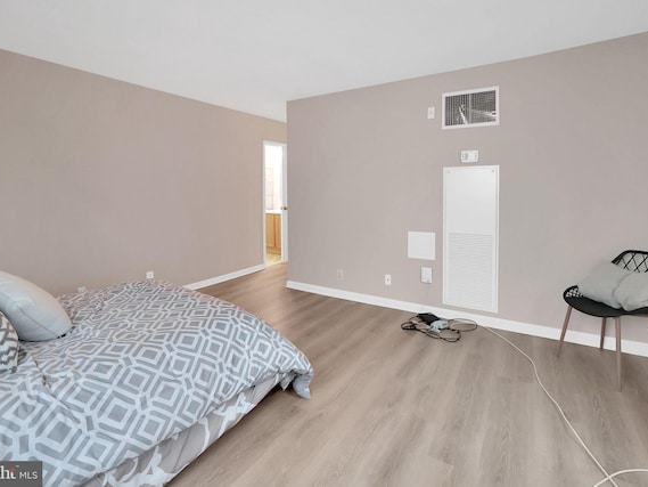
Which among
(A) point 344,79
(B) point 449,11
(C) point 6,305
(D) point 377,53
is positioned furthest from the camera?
(A) point 344,79

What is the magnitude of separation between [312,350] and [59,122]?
3006mm

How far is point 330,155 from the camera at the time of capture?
4140 mm

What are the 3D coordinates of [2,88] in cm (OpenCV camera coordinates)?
(-255, -123, 292)

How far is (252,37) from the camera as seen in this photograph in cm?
265

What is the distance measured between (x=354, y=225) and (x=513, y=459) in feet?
8.90

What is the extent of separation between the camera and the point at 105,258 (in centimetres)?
368

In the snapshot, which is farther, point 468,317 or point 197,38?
point 468,317

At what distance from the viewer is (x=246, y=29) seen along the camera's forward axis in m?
2.53

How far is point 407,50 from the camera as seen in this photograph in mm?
2881

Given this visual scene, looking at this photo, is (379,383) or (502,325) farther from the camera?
(502,325)

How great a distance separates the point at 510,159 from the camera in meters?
3.08

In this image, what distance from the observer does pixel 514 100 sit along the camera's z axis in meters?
3.03

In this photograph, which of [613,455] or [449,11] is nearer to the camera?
[613,455]

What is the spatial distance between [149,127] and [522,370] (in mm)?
4169

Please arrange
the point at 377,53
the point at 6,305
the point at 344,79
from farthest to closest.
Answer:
1. the point at 344,79
2. the point at 377,53
3. the point at 6,305

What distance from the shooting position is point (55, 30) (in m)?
2.59

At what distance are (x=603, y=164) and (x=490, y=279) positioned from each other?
48.4 inches

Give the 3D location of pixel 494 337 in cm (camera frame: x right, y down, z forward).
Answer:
(145, 79, 306)

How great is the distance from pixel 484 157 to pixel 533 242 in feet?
2.75

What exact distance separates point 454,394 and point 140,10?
10.1 ft

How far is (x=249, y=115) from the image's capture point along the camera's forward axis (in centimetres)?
521

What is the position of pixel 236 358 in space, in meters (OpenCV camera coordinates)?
(-0.43, 0.56, 1.78)
